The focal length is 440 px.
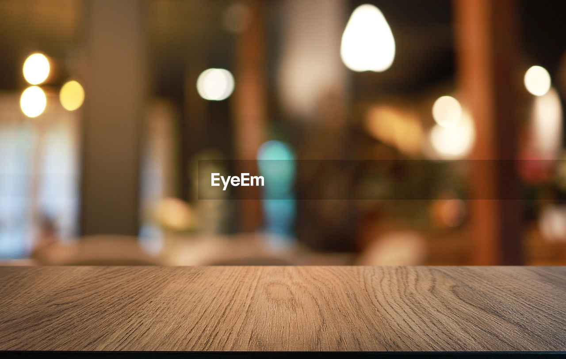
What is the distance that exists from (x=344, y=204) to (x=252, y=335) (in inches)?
164

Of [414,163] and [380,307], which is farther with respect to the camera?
[414,163]

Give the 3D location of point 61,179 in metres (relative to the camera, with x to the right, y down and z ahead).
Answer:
(-2.91, -0.01, 5.75)

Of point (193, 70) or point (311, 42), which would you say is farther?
point (193, 70)

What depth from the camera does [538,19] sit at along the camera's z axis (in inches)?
88.1

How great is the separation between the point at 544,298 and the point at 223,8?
5.82 metres

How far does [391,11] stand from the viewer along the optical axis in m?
5.11

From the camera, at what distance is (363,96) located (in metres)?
6.05

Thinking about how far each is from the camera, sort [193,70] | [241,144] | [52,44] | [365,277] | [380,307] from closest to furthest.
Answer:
[380,307]
[365,277]
[241,144]
[52,44]
[193,70]

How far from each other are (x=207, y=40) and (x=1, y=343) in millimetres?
6452

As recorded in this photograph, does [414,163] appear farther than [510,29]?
Yes

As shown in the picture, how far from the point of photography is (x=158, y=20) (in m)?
5.55

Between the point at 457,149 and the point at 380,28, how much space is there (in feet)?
16.6

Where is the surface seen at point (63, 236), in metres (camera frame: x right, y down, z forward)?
(-2.79, 0.72, 5.57)

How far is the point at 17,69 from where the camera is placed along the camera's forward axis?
556cm

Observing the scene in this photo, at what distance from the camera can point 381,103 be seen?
6.48 meters

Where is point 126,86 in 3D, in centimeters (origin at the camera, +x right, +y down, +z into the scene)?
(-97, -58, 271)

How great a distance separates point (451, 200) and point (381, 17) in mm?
2615

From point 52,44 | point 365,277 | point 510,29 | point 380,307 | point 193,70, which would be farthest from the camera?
point 193,70

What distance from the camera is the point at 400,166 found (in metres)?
5.45

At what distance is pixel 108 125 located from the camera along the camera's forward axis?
2.68 metres

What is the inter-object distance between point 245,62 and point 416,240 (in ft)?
9.67

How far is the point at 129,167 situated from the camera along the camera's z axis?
2.68 metres
